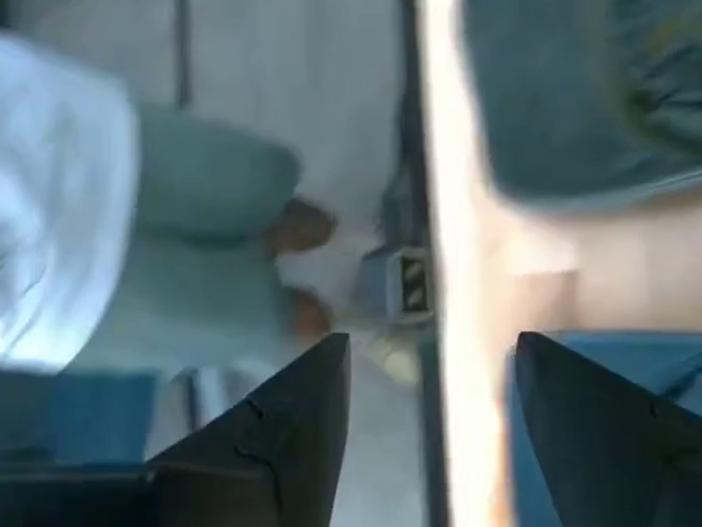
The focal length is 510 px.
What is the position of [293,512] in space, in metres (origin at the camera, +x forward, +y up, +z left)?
(0.065, -0.032, 0.007)

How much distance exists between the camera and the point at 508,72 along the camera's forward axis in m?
0.300

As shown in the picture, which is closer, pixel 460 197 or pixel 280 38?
pixel 460 197

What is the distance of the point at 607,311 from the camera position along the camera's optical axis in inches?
10.92

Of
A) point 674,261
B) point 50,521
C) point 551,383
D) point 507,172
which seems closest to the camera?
point 50,521

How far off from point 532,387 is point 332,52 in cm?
162.0

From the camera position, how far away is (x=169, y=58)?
212.6 centimetres

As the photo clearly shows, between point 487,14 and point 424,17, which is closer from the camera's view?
point 487,14

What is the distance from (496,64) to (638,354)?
0.618 ft

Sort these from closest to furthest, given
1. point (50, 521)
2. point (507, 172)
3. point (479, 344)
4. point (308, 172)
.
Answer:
point (50, 521)
point (507, 172)
point (479, 344)
point (308, 172)

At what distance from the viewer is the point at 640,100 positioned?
0.253 metres

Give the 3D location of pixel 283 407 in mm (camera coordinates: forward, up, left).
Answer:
(71, -20, 9)

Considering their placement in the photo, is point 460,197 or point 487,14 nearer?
point 487,14

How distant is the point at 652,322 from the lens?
26.2cm

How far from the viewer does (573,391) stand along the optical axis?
0.076 metres

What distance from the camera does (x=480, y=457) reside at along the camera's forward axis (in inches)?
12.75

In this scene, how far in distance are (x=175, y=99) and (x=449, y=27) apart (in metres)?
1.962

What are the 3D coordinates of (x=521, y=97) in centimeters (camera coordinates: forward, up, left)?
(29.6, 10.0, -10.3)

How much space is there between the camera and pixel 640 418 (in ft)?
0.209

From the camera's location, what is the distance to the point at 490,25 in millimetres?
300

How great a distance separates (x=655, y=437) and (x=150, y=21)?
257.2cm

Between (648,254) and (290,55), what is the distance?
160.7 centimetres

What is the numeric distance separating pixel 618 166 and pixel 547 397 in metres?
0.202
